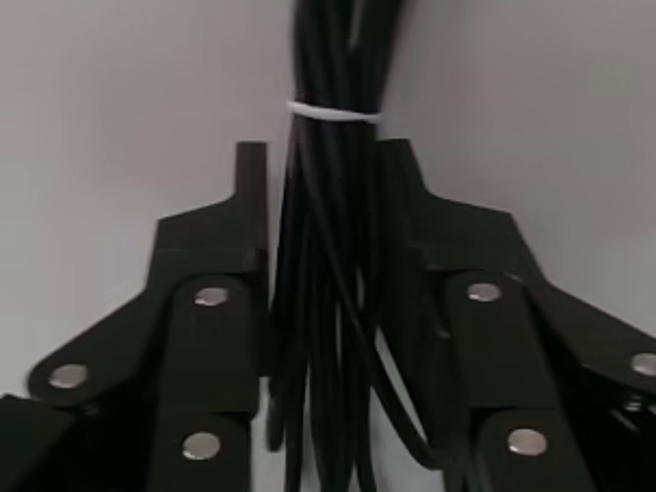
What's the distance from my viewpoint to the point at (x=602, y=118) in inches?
About 6.5 inches

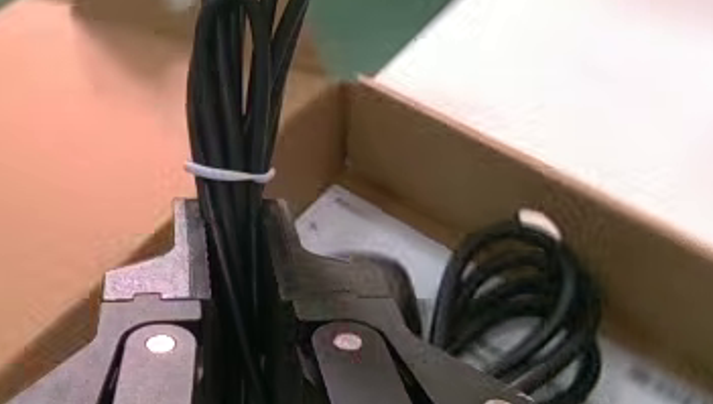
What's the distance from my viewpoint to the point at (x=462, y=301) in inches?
About 13.4 inches

